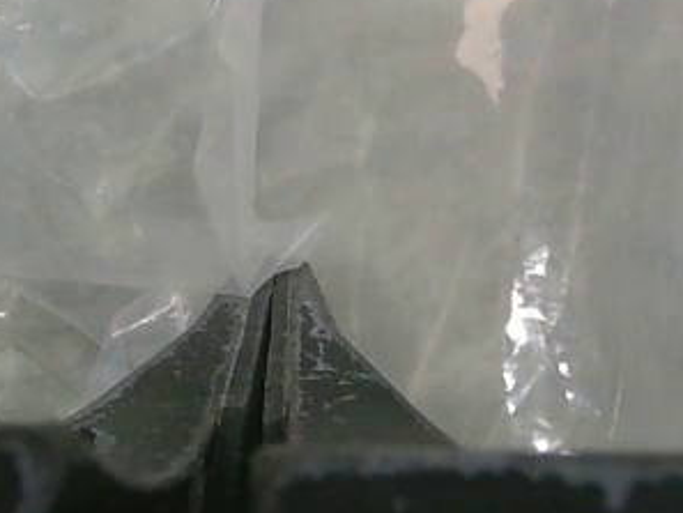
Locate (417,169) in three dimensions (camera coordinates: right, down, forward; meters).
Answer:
(0.015, -0.018, 0.185)

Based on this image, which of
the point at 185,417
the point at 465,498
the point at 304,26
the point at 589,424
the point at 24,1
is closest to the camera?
the point at 465,498

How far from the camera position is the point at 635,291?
206mm

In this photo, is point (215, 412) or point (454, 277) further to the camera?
point (454, 277)

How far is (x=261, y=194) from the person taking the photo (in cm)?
17.2

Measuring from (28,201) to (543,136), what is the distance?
0.356 feet

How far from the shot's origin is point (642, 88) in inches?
8.21

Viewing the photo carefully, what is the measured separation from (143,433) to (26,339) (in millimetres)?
80

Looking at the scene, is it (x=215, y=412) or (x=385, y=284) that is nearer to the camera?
(x=215, y=412)

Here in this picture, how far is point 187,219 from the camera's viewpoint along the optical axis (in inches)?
6.54

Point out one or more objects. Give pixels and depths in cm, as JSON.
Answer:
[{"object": "bag", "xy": [134, 31], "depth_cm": 16.3}]

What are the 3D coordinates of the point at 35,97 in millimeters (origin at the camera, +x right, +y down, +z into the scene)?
(-54, -28, 156)

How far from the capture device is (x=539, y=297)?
19.5 cm

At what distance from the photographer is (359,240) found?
179 mm

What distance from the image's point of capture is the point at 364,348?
0.179 metres

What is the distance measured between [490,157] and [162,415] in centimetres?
12.1

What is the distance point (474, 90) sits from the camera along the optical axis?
19.1 centimetres
